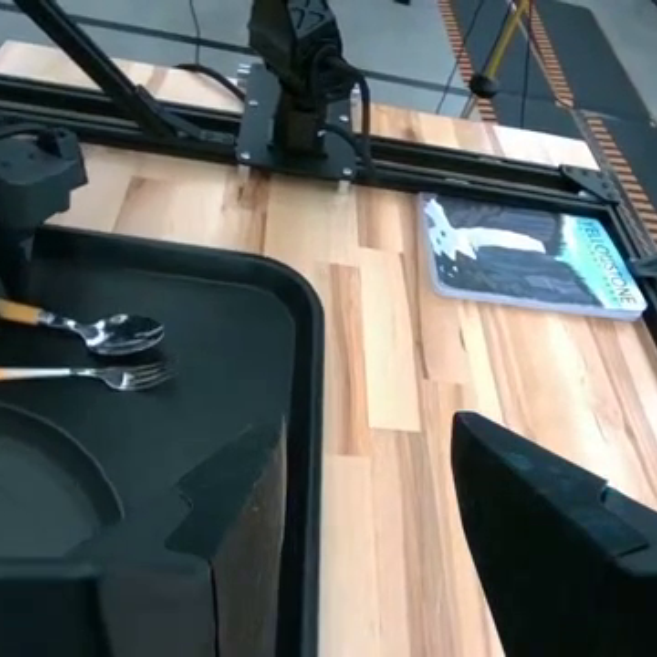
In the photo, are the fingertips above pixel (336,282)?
No

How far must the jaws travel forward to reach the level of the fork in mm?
300 millimeters

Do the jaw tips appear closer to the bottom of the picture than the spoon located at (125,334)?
Yes

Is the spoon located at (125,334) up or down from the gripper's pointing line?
Down

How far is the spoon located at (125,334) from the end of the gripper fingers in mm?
383 millimeters

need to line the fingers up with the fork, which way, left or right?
Left

